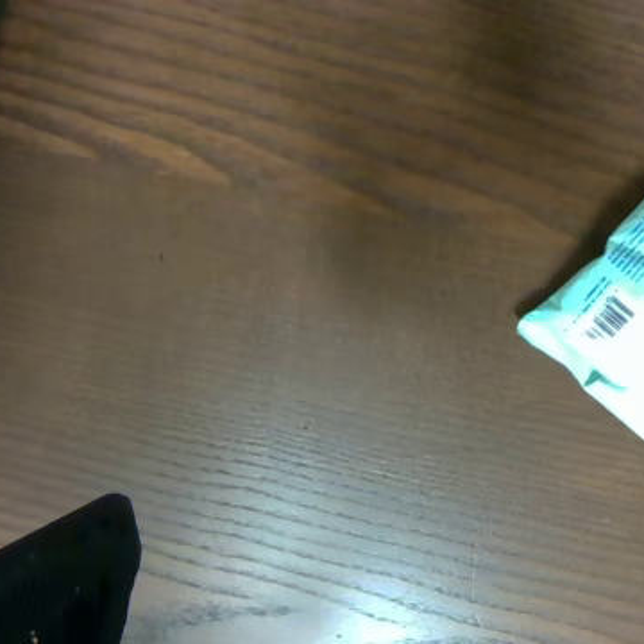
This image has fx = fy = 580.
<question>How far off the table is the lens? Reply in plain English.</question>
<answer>The camera is at 0.263 m.</answer>
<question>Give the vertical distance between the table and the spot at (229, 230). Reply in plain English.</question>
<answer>It's 0.000 m up.</answer>
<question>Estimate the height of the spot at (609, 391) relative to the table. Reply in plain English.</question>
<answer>It's 0.017 m up.</answer>
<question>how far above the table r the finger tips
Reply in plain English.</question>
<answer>I'd estimate 0.167 m.</answer>
